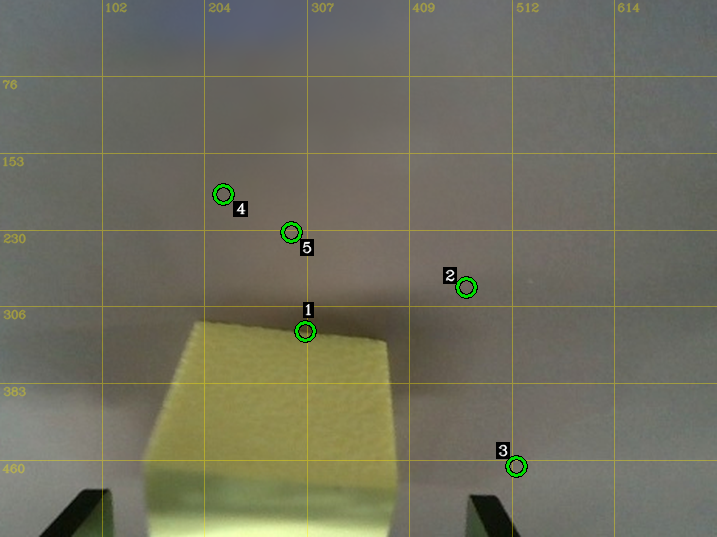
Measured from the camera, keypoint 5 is 160 mm away.
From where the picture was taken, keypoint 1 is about 182 mm away.
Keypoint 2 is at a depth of 172 mm.
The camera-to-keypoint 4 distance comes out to 153 mm.
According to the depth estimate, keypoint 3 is 225 mm from the camera.
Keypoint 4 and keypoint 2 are 72 mm apart.
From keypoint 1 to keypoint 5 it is 36 mm.
